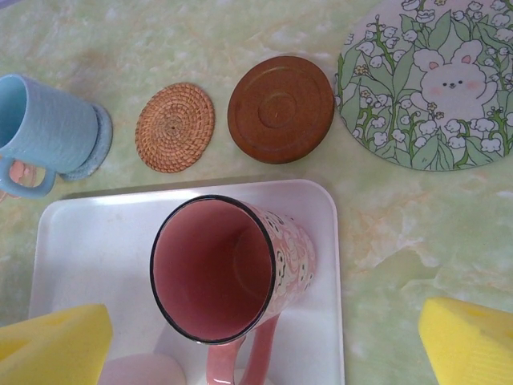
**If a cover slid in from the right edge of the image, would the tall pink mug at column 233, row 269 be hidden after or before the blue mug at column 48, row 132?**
before

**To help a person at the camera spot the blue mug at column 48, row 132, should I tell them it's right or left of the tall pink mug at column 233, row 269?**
left

